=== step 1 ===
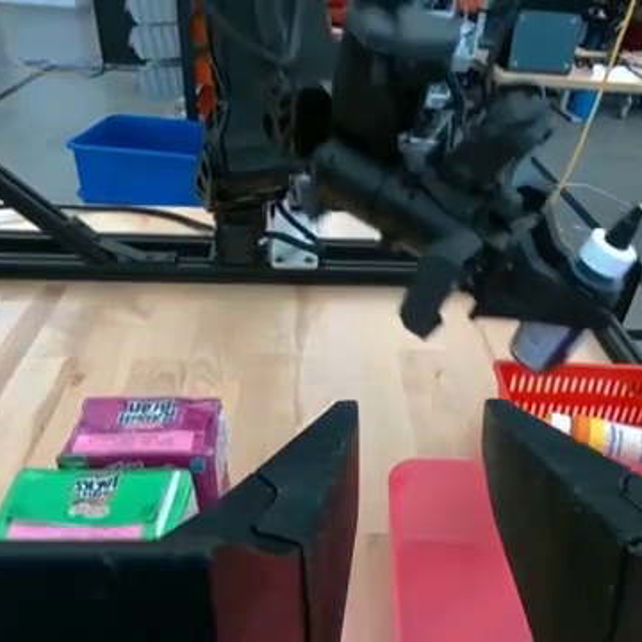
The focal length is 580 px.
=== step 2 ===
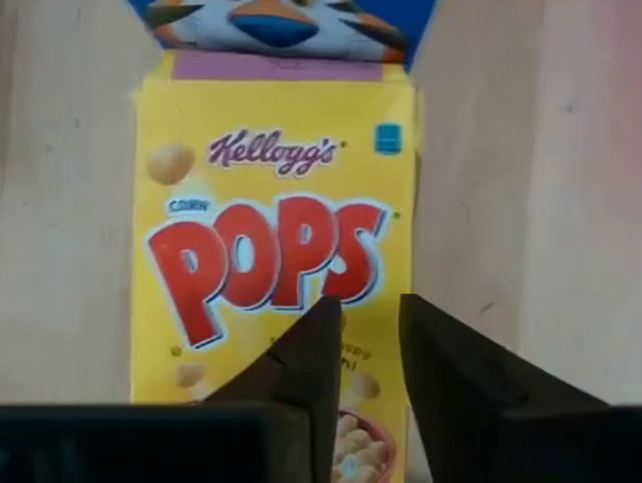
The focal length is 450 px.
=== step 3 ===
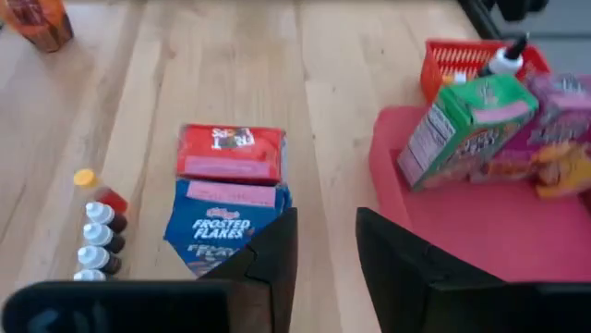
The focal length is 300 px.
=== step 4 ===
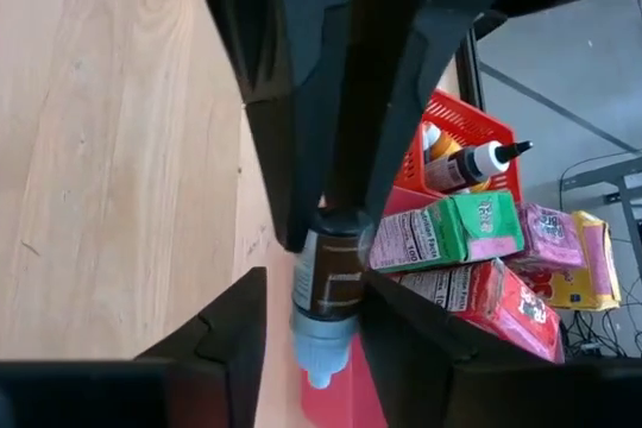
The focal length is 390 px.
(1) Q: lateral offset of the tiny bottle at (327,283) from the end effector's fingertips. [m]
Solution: right: 0.002 m
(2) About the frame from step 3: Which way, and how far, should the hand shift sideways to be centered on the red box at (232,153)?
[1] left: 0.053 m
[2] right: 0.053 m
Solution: [1]
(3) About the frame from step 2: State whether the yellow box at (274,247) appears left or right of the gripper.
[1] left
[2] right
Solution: [1]
